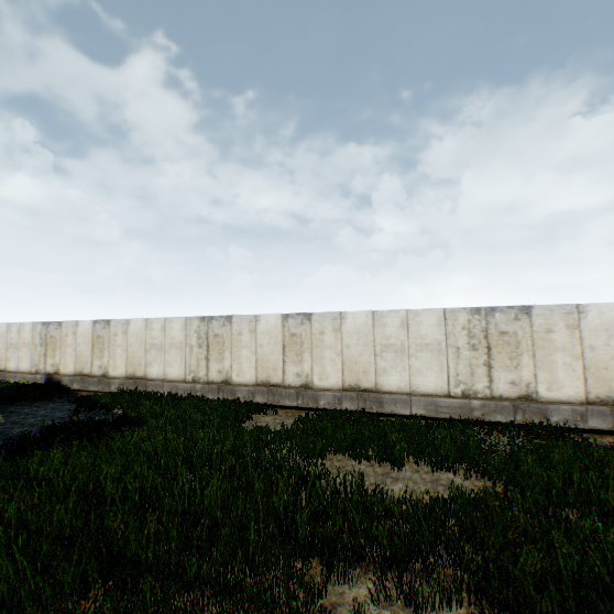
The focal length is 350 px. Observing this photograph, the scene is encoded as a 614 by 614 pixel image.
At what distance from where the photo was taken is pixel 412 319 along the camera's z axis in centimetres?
1245

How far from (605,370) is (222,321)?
13.3m

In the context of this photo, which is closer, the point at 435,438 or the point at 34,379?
the point at 435,438

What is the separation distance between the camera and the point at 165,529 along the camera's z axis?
5036 millimetres

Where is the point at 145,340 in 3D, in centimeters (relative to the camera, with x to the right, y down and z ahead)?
(-780, 163, 1690)

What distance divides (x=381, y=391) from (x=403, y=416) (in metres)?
1.20

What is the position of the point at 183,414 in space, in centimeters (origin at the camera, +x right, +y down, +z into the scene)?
(-415, 360, 1181)

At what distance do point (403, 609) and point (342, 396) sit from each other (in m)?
9.06

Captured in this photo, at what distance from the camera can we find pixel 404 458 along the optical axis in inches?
336

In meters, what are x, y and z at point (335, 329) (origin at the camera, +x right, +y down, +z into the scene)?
(1.06, 0.86, 13.46)

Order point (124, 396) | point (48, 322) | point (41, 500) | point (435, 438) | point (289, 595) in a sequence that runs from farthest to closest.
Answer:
1. point (48, 322)
2. point (124, 396)
3. point (435, 438)
4. point (41, 500)
5. point (289, 595)

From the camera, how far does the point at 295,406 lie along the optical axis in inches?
573

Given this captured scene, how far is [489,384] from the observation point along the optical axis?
11.5 metres

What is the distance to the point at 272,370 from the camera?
14339mm

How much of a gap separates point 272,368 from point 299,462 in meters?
6.09

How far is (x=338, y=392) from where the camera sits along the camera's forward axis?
43.5ft

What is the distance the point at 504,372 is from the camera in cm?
1135

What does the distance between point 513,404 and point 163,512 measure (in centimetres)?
1034

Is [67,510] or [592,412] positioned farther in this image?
[592,412]

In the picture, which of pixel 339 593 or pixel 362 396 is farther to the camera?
pixel 362 396

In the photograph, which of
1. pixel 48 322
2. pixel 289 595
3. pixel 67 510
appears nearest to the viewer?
pixel 289 595

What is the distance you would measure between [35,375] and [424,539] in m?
22.5

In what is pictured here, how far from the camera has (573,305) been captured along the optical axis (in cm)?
1077
